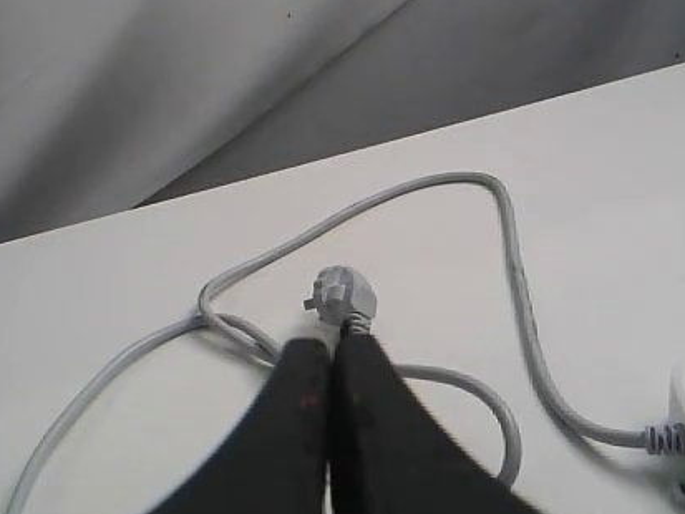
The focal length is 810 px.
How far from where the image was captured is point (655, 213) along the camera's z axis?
0.54m

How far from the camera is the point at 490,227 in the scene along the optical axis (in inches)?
21.91

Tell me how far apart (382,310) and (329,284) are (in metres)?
0.04

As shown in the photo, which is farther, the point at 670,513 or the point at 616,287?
the point at 616,287

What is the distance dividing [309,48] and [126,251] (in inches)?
17.85

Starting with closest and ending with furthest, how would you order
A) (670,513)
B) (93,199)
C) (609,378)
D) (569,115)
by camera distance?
(670,513) < (609,378) < (569,115) < (93,199)

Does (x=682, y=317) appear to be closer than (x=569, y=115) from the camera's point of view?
Yes

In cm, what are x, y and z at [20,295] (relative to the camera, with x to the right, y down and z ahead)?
(-23.5, 2.8, 59.6)

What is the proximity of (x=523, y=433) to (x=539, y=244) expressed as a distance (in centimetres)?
16.9

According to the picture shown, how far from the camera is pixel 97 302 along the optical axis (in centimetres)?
56.6

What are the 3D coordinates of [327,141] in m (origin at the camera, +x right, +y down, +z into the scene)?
(-0.019, -0.148, 1.039)

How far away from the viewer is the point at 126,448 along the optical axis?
43.2cm

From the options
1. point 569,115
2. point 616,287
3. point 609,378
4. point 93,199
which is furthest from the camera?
point 93,199

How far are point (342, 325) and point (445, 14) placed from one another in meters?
0.68

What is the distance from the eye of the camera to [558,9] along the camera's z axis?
110.6 cm

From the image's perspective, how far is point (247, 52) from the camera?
0.95 meters

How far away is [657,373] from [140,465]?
26.1 centimetres

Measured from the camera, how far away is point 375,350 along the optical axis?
0.11 m

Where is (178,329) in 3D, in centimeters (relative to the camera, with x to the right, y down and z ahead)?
(-10.3, 4.5, 51.2)

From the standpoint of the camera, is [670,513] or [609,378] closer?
[670,513]

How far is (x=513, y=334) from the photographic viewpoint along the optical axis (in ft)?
1.50

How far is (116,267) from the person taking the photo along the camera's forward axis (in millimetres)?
605

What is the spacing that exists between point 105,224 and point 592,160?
1.286 feet
